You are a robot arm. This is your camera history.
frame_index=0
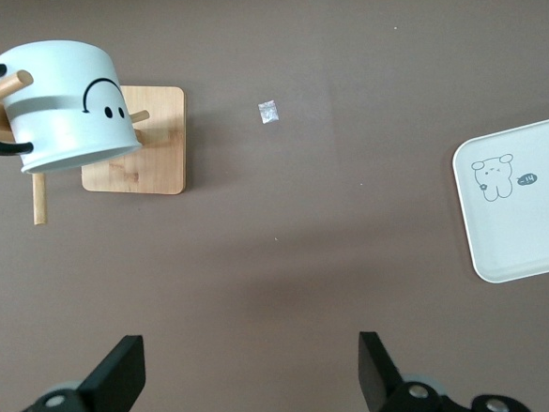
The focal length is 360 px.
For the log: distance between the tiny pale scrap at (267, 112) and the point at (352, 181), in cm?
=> 16.3
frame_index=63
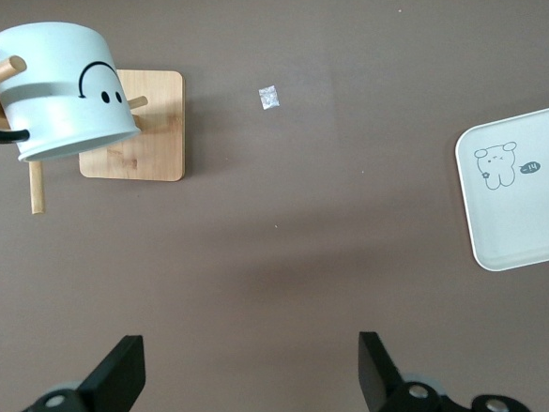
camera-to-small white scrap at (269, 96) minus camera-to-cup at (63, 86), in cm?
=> 26.9
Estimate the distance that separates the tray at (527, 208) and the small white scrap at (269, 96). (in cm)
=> 41.2
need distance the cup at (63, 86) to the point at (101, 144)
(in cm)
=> 7.6
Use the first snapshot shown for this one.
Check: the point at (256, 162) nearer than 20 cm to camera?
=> no
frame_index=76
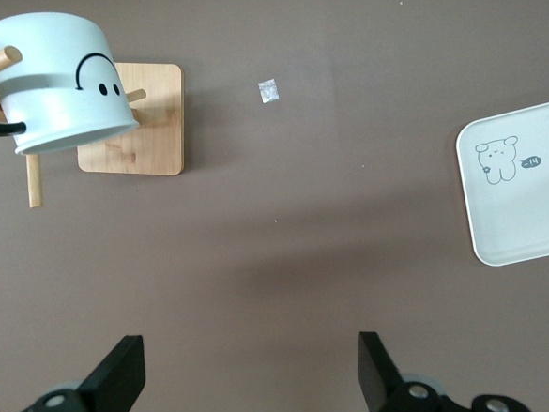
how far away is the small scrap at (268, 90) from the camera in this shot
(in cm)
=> 52.3
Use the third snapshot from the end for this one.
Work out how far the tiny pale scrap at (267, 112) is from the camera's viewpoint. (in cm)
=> 54.0
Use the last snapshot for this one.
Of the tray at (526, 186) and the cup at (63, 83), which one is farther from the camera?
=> tray
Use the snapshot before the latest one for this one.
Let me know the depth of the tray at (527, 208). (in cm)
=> 52.6
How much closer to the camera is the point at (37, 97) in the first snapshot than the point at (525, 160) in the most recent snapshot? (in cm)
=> 25.3
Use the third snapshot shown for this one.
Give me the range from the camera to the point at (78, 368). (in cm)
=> 61.6
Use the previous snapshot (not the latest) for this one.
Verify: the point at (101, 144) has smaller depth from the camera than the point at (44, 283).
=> yes
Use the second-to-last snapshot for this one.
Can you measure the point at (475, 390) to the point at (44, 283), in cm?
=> 71.7
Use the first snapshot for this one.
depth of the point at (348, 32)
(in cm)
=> 51.9
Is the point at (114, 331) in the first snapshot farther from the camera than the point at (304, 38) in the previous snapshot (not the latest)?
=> yes
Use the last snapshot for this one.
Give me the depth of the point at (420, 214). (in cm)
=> 53.8
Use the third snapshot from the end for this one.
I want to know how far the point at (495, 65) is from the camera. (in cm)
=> 51.1
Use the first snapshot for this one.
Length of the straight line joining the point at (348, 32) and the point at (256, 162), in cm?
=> 23.0
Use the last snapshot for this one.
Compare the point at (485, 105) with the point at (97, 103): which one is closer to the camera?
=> point at (97, 103)
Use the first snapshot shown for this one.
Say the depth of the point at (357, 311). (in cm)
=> 56.2
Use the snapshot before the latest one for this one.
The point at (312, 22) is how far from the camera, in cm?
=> 50.9
